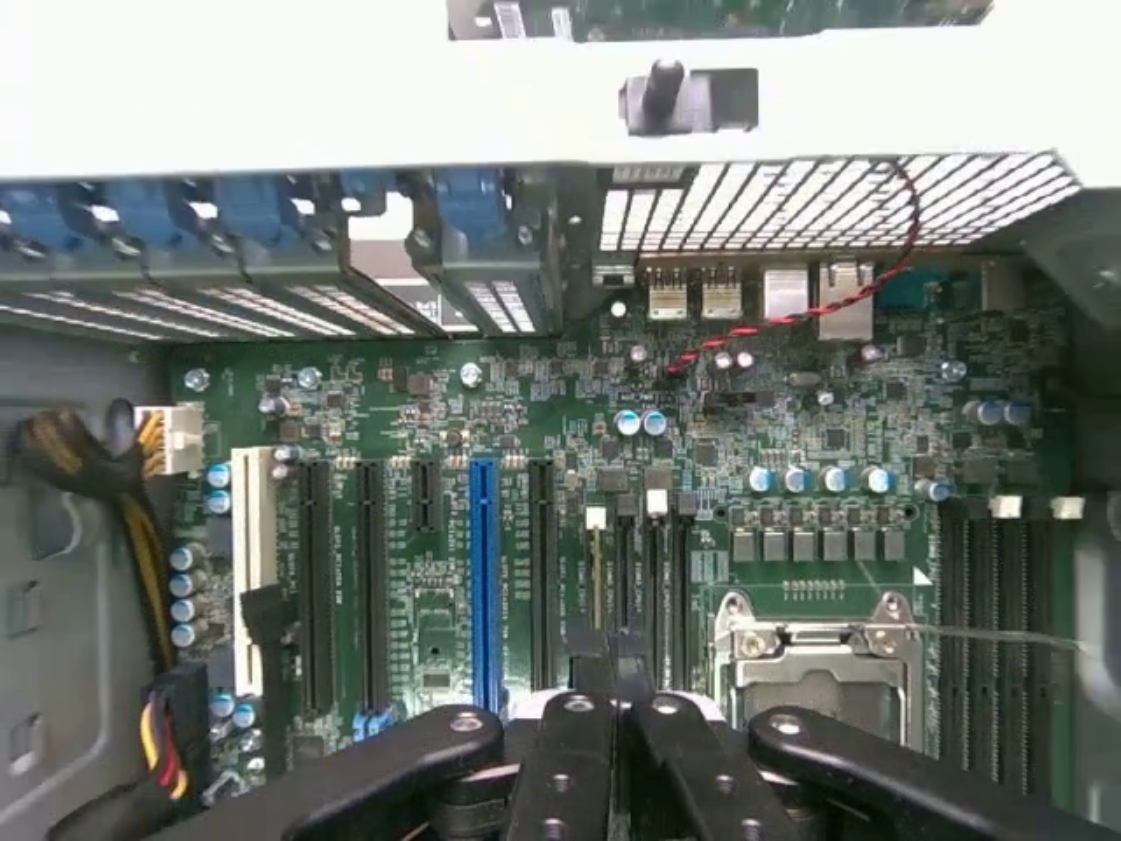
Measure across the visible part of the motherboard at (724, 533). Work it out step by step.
Real size ≈ 31.8 cm
Endpoints: (176, 533), (1067, 533)
Size in pixels = 1067 - 176 = 891 px
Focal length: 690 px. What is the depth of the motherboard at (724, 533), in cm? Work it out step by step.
Depth = focal length × real size / size in pixels = 690 × 31.8 / 891 = 24.6 cm
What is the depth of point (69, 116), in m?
0.097
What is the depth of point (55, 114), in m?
0.097
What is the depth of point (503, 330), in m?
0.230
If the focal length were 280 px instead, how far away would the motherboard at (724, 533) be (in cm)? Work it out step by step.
Depth = focal length × real size / size in pixels = 280 × 31.8 / 891 = 10.0 cm
